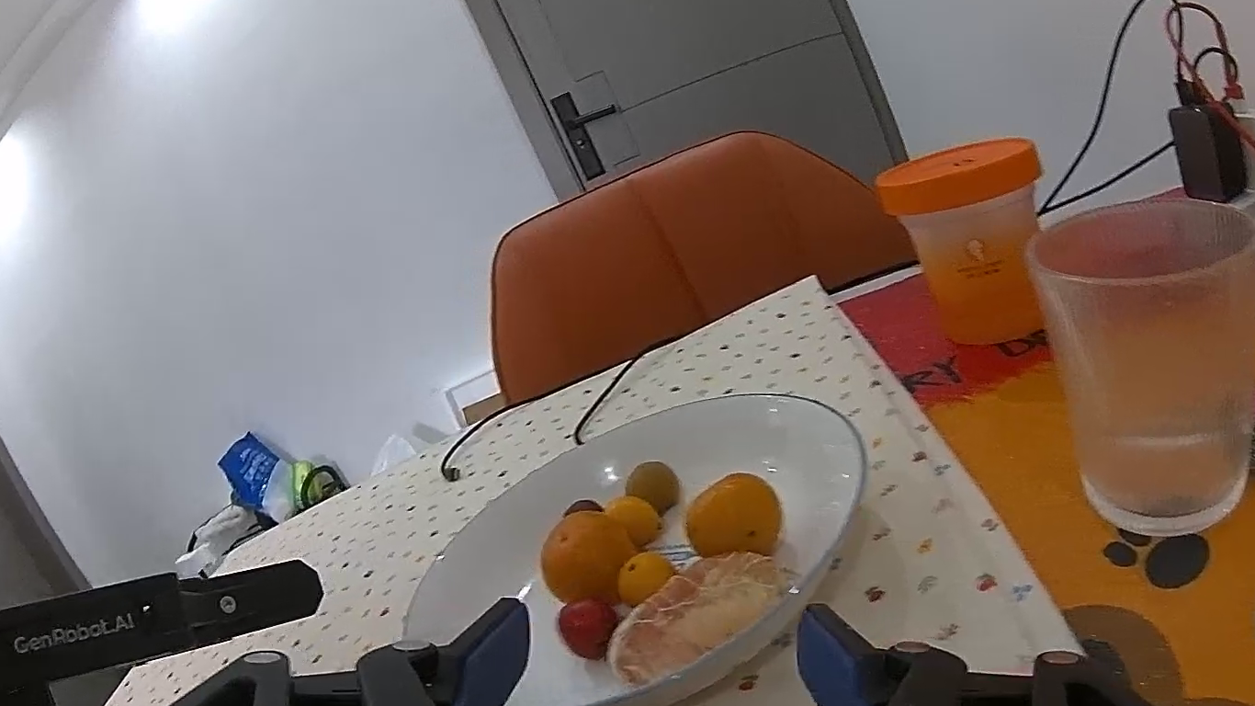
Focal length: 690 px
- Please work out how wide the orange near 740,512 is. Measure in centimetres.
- 3.7 cm.
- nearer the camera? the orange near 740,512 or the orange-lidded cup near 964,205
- The orange.
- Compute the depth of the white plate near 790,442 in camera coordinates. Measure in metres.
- 0.306 m.
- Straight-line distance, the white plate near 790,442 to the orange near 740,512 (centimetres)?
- 6.0 cm.
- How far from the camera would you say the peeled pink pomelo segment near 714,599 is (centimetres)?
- 24.0 cm.
